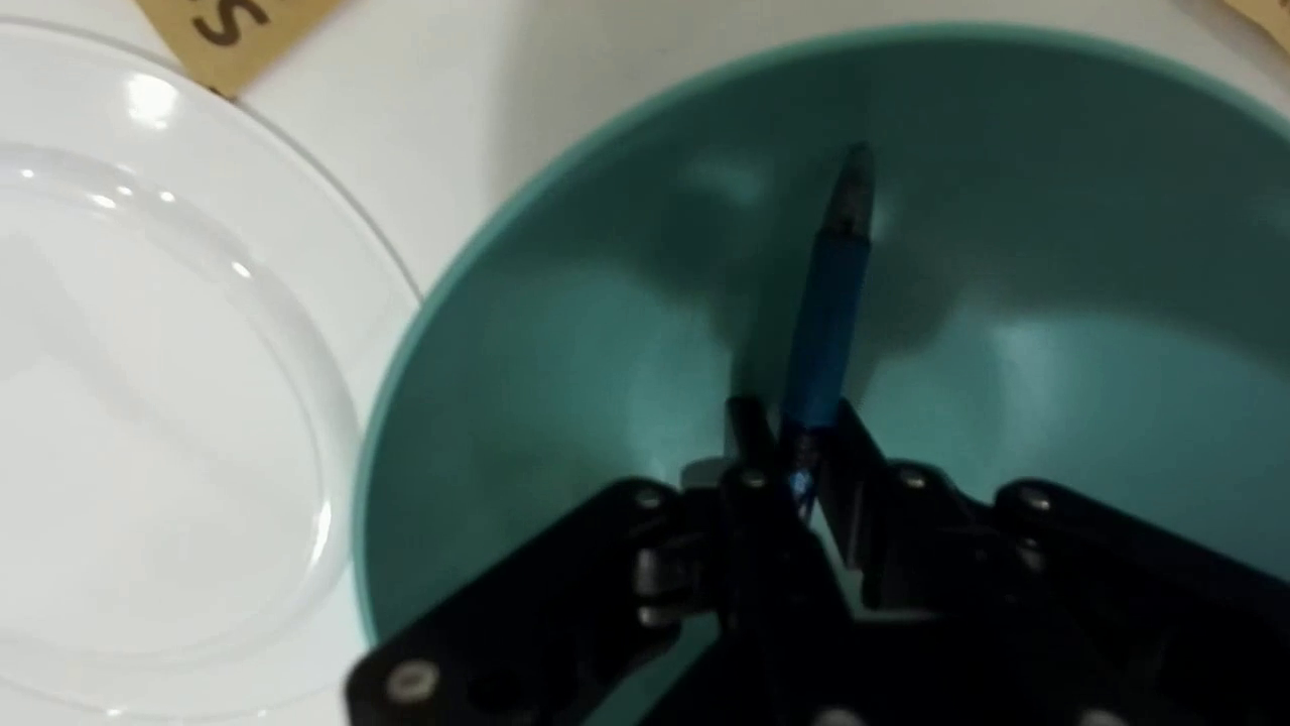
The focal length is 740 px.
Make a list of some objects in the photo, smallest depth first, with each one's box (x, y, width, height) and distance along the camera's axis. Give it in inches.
- teal bowl: [356, 25, 934, 615]; 5.6 in
- white plate: [0, 23, 415, 703]; 6.6 in

